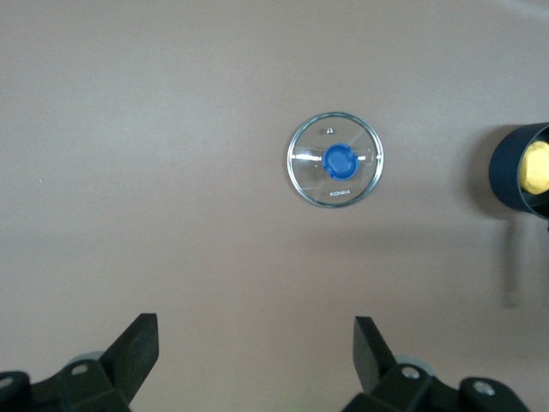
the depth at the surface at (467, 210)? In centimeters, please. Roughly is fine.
62

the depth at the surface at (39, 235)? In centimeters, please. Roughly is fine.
62

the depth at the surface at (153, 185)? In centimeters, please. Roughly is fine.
61

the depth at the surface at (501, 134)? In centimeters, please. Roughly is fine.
60

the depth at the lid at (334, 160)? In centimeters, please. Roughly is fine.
56

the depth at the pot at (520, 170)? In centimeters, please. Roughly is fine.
58

